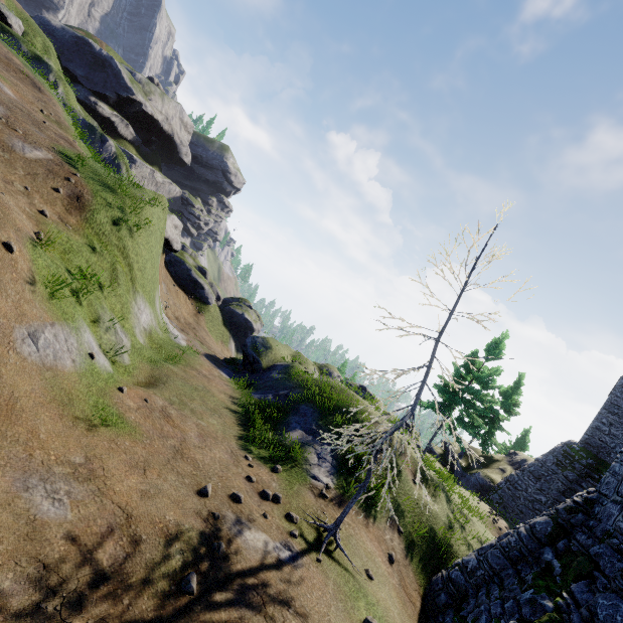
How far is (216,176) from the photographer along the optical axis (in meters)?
75.4

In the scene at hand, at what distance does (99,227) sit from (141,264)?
270 centimetres

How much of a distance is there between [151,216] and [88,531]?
1725 cm

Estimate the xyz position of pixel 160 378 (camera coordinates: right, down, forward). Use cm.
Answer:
(-579, 258, 1222)

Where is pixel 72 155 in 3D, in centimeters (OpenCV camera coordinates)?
(-1147, -749, 1532)

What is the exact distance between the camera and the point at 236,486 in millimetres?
8020

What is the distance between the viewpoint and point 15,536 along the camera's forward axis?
12.9 ft

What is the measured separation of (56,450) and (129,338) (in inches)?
319

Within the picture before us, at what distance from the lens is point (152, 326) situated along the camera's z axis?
54.3ft

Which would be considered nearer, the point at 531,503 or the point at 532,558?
the point at 532,558

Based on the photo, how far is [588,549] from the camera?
723 cm

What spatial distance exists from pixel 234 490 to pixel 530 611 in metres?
6.82

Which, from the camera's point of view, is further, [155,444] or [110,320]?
[110,320]

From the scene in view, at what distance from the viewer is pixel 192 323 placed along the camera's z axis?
100 feet

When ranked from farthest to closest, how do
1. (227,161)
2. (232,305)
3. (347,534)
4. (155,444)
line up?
(227,161) > (232,305) > (347,534) > (155,444)

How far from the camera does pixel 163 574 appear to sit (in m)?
4.67

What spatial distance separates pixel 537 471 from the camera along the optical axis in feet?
79.5

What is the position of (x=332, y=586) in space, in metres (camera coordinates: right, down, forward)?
(0.42, 5.64, 6.59)

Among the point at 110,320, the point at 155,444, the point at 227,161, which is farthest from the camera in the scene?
the point at 227,161

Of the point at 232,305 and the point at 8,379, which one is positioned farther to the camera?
the point at 232,305

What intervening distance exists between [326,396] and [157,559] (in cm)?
1195

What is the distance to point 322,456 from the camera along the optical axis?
11.6 metres

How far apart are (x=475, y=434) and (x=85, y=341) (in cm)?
2575
